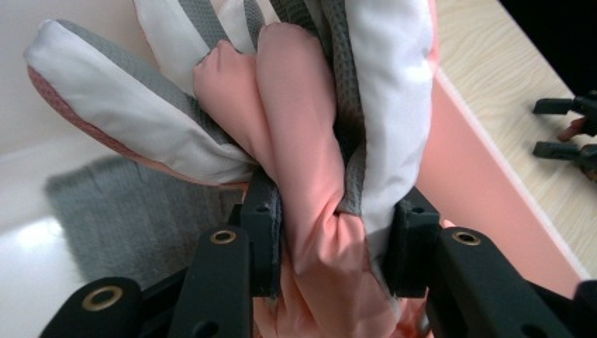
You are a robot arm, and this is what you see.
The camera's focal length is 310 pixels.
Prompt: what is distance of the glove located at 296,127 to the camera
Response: 8.0 cm

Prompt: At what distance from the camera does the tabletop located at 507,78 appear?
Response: 45.8 cm

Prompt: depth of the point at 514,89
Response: 45.5 cm

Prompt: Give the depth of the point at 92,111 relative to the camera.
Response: 8.1 cm

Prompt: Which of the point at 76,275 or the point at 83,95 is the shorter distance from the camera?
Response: the point at 83,95

